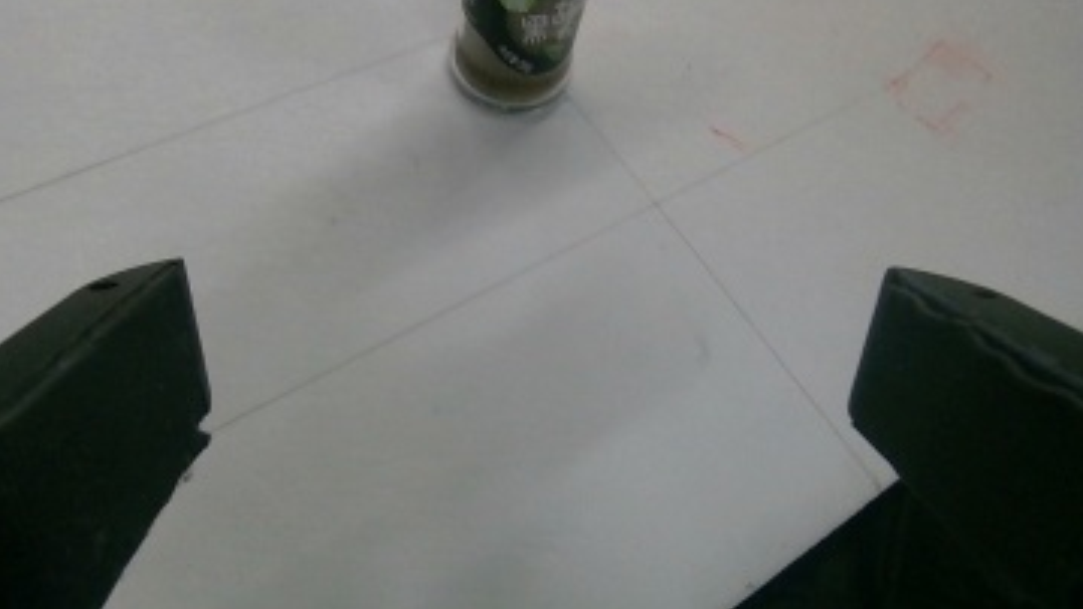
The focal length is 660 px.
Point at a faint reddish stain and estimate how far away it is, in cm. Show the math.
Pixel: (933, 91)
Endpoints: (917, 60), (972, 107)
Span in the image = sqrt((972 - 917)^2 + (107 - 60)^2) = 72 px
Real span: about 2.7 cm
Depth = focal length * real span / span in the image = 660 * 2.7 / 72 = 24.8 cm
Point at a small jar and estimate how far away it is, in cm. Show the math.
Pixel: (517, 34)
Endpoints: (454, 48), (571, 48)
Span in the image = 571 - 454 = 117 px
Real span: about 3.7 cm
Depth = focal length * real span / span in the image = 660 * 3.7 / 117 = 20.9 cm
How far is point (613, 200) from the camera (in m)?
0.209
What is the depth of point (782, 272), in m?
0.206
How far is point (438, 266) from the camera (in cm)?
19.3
